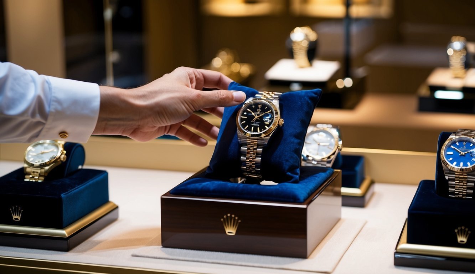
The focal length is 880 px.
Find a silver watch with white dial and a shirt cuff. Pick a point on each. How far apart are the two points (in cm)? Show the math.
Silver watch with white dial: pixel (321, 145), depth ≈ 101.7 cm
Shirt cuff: pixel (71, 110), depth ≈ 83.4 cm
Offset across the image ≈ 25.6 cm
Depth offset = 101.7 - 83.4 = 18.3 cm
Distance = √(offset across the image² + depth offset²) = √(25.6² + 18.3²) = 31.5 cm
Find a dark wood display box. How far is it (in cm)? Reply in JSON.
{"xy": [252, 223], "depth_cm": 84.0}
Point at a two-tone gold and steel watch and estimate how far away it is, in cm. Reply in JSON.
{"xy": [257, 129], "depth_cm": 90.3}
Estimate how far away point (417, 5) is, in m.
1.32
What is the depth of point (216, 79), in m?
0.97
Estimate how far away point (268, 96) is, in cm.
92.1
